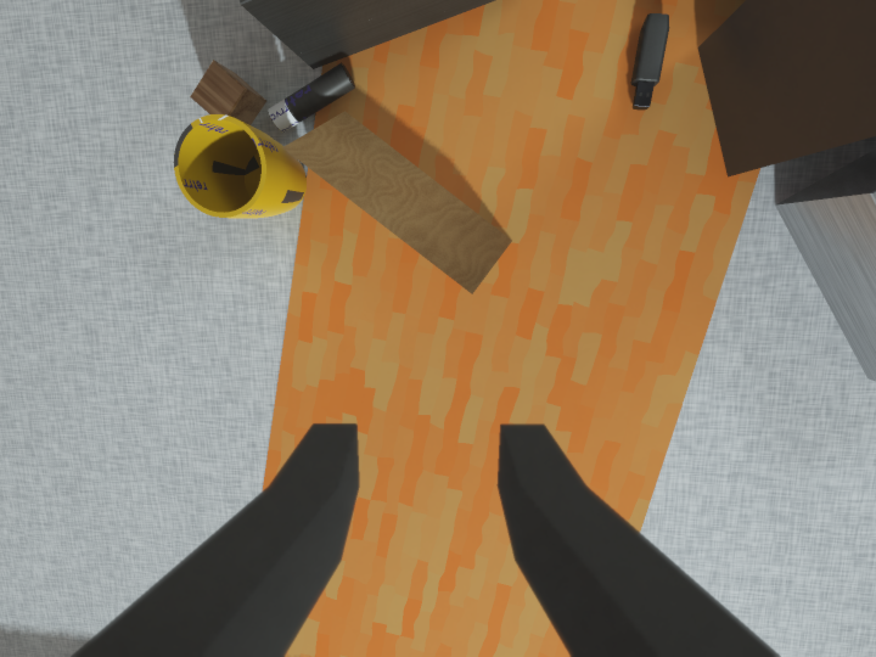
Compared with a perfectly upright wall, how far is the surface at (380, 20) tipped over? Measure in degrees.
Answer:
0
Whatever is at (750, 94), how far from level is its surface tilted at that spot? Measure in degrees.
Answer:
90
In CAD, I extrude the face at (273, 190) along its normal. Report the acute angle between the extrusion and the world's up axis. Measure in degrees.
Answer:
89
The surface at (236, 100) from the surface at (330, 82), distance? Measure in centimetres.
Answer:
5.2
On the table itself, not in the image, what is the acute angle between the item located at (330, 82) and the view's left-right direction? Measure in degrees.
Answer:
27
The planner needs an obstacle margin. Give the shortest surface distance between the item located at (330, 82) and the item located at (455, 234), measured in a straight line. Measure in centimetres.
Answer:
0.7
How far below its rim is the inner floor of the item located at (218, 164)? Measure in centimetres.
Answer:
5.4
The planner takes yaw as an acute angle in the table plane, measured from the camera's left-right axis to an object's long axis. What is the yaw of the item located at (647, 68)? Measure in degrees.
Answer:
84
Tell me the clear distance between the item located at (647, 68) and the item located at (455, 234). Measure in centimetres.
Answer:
9.2
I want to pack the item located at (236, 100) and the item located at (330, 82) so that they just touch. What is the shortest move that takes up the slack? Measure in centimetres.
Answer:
0.8
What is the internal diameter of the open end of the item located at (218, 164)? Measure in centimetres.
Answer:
4.3
